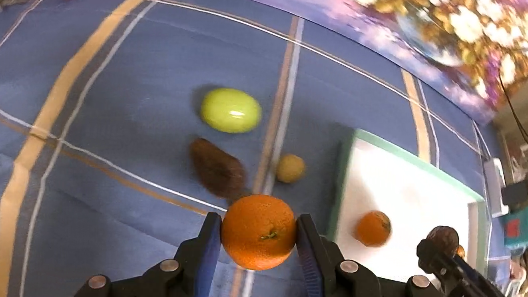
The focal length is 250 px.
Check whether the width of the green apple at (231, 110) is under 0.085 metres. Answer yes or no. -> yes
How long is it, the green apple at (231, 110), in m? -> 0.054 metres
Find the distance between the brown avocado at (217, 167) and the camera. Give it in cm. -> 18.3 centimetres
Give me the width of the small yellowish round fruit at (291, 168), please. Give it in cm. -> 2.5 centimetres
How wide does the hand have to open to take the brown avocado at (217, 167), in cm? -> 3.2 centimetres
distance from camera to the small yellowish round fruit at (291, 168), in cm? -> 20.5 centimetres
